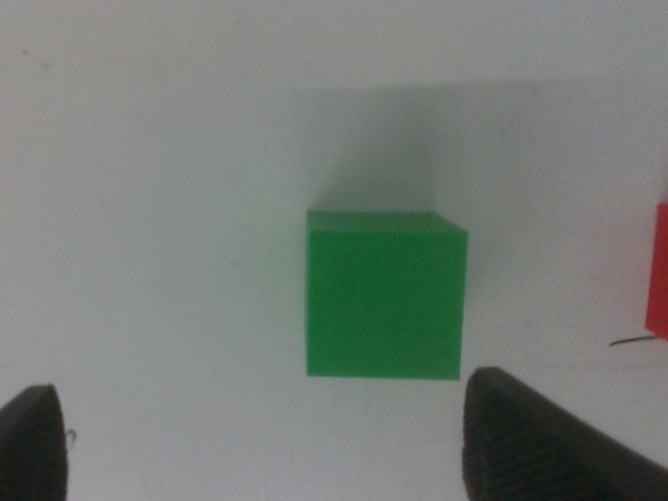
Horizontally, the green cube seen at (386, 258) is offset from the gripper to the right.
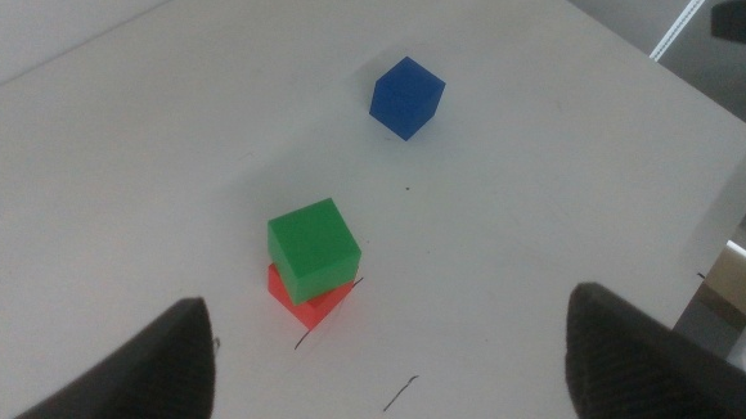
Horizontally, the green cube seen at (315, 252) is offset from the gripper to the left.
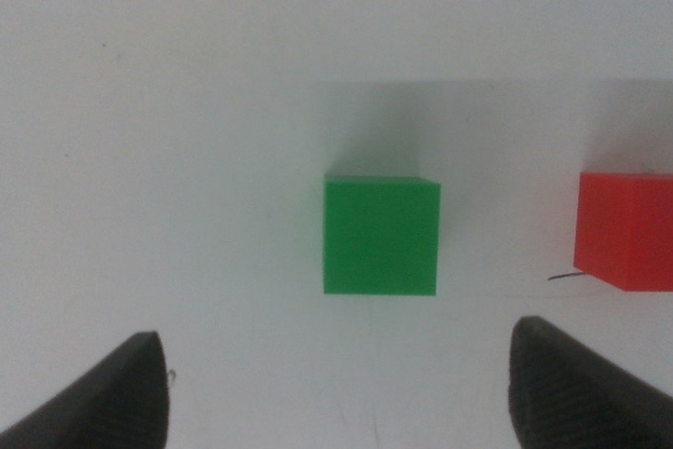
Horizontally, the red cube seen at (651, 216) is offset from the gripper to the right.
